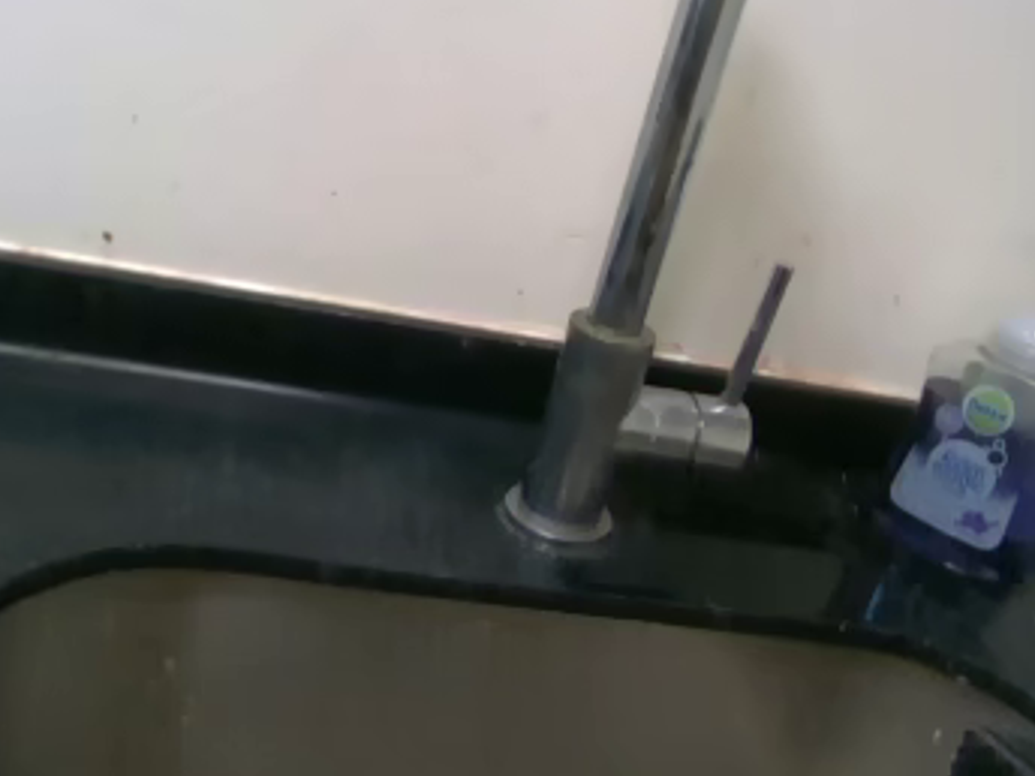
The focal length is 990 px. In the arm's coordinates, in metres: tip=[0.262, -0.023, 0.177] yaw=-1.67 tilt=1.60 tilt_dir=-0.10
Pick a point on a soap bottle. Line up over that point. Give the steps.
Soap bottle: pixel (985, 449)
Where the gripper would land: below the image
Error right in the image ≈ 0.245 m
Error up in the image ≈ 0.309 m
Image right, in the arm's axes = (cos(yaw), sin(yaw)) = (cos(-1.67), sin(-1.67)) = (-0.099, -0.995)
Image up, in the arm's axes = (-sin(yaw), cos(yaw)) = (0.995, -0.099)
Move = error right * image right + error up * image up = 0.245 * (-0.099, -0.995) + 0.309 * (0.995, -0.099) = (0.283, -0.274) m
Goal = tip + move = (0.262, -0.023) + (0.283, -0.274) = (0.545, -0.297) m
Distance to move = sqrt(0.283^2 + (-0.274)^2) = 0.394 m
Already lined up (within 0.02 m)? 0.394 >= 0.02, so no
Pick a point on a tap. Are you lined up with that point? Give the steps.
Tap: pixel (666, 221)
Where the gripper would land: below the image
Error right in the image ≈ 0.074 m
Error up in the image ≈ 0.288 m
Image right, in the arm's axes = (cos(yaw), sin(yaw)) = (cos(-1.67), sin(-1.67)) = (-0.099, -0.995)
Image up, in the arm's axes = (-sin(yaw), cos(yaw)) = (0.995, -0.099)
Move = error right * image right + error up * image up = 0.074 * (-0.099, -0.995) + 0.288 * (0.995, -0.099) = (0.279, -0.102) m
Goal = tip + move = (0.262, -0.023) + (0.279, -0.102) = (0.541, -0.125) m
Distance to move = sqrt(0.279^2 + (-0.102)^2) = 0.297 m
Lined up (within 0.02 m)? 0.297 >= 0.02, so no
